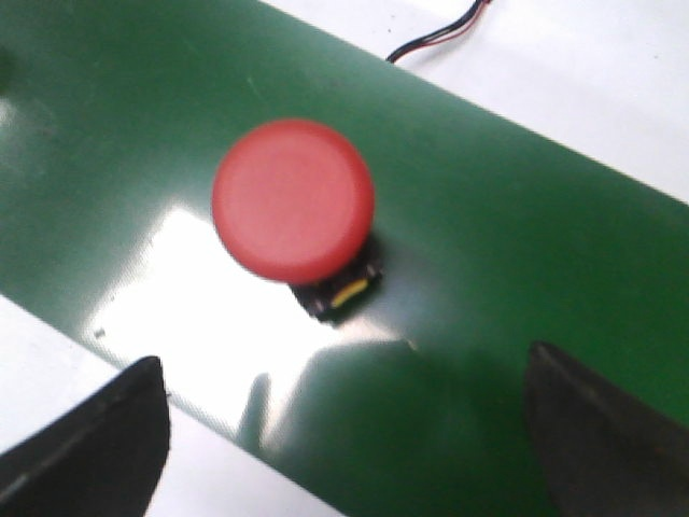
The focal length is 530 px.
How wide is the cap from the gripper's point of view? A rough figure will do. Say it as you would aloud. Four centimetres.
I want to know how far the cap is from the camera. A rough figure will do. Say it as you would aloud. Twelve centimetres.
